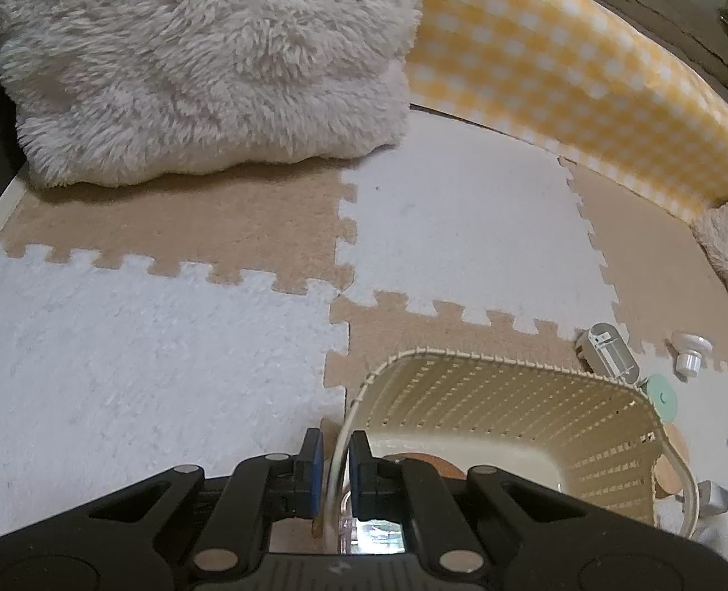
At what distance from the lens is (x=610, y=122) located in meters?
0.441

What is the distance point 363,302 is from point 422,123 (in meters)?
0.268

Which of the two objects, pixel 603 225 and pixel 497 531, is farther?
pixel 603 225

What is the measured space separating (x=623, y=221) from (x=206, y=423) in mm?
539

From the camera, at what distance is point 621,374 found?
0.303 m

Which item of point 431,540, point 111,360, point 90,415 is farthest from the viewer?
point 111,360

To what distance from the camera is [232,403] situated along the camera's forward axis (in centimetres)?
23.6

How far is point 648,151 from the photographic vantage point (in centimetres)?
46.9

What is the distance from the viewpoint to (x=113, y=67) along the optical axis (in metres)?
0.213

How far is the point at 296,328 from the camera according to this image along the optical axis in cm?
27.5

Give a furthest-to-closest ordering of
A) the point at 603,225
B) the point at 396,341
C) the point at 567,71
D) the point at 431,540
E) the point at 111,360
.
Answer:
the point at 603,225 → the point at 567,71 → the point at 396,341 → the point at 111,360 → the point at 431,540

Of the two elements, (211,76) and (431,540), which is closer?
(431,540)

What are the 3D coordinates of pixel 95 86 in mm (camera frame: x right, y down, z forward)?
(-179, -152, 217)

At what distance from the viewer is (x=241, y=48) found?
23.7 centimetres

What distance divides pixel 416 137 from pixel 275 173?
0.174 meters

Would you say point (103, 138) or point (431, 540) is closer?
point (431, 540)

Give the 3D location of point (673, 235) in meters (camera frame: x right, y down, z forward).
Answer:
(0.481, -0.107, 0.513)

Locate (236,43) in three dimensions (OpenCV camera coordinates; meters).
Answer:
(-0.082, -0.173, 0.234)

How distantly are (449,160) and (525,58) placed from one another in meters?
0.159

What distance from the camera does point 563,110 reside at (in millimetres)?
444

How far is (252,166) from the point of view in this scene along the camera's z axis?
1.150 feet

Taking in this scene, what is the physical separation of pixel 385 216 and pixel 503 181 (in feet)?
0.549

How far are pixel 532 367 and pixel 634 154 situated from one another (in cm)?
49.1
